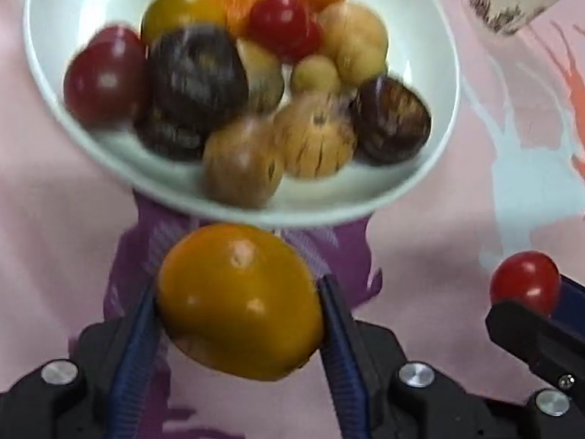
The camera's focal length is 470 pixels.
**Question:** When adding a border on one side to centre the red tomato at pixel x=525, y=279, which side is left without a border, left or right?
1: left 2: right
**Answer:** 1: left

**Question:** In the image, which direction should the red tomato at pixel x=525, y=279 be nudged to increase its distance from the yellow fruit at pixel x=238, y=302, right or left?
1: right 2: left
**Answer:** 1: right

